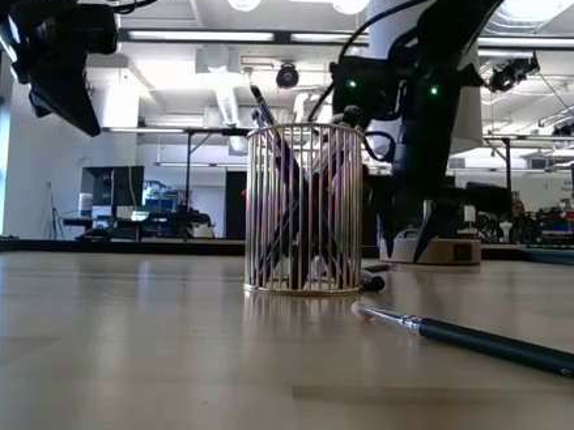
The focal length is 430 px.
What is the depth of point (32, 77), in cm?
40.0
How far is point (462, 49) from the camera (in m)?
0.437
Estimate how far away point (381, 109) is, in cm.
45.8
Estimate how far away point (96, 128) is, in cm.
43.4
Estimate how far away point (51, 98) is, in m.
0.413
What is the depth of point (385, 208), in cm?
47.2
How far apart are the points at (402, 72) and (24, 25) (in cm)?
37.6
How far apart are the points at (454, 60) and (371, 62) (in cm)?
8.6
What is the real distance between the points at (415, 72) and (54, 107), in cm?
40.0
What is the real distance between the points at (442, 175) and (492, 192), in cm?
5.0
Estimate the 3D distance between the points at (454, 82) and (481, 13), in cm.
7.2
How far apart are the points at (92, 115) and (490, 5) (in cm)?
41.7
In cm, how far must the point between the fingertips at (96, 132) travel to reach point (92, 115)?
1.7
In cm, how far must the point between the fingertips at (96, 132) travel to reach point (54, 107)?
4.8
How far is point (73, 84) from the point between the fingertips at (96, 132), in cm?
5.1
